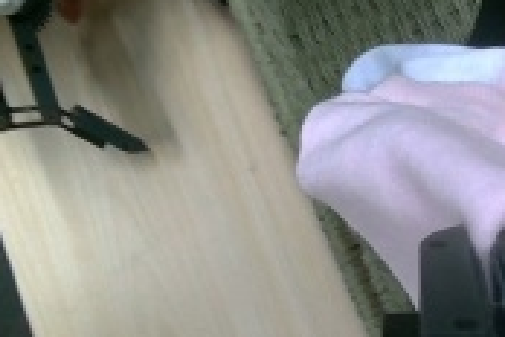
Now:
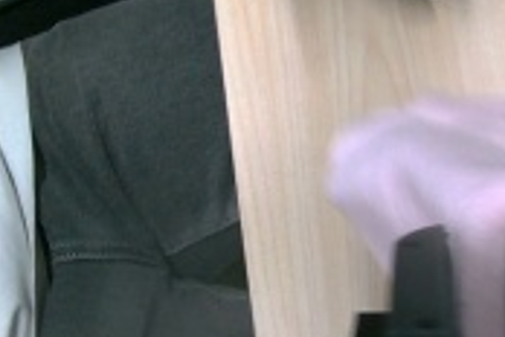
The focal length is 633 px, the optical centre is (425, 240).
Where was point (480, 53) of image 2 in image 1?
[196, 183]
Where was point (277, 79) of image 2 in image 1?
[47, 238]
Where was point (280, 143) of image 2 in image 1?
[59, 288]
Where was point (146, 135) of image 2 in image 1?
out of view
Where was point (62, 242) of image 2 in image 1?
out of view
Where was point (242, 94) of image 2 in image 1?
[22, 256]
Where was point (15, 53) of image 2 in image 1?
out of view
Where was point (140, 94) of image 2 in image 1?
out of view
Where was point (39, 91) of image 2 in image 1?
out of view
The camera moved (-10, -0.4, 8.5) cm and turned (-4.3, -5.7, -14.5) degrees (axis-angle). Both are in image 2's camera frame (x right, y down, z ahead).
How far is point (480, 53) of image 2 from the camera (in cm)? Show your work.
Same point in image 1: (196, 183)
Lens distortion: small
Corrected for the turn = (196, 183) rotated by (4.3, 5.7, 14.5) degrees = (289, 90)
Parallax in x = 289 - 480 = -191 px
Pixels from centre = 289 - 425 = -136 px
Depth = (focal length * move right - pixels from centre * move ahead) / parallax = (633 * (-10) - (-136) * 8.5) / (-191) = (-6330 - (-1156)) / (-191) = -5174 / (-191) = 27.1 cm
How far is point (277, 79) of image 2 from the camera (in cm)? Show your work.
Same point in image 1: (47, 238)
Lens distortion: small
Corrected for the turn = (47, 238) rotated by (4.3, 5.7, 14.5) degrees = (142, 109)
Parallax in x = 142 - 277 = -135 px
Pixels from centre = 142 - 425 = -283 px
Depth = (focal length * move right - pixels from centre * move ahead) / parallax = (633 * (-10) - (-283) * 8.5) / (-135) = (-6330 - (-2405.5)) / (-135) = -3924.5 / (-135) = 29.1 cm
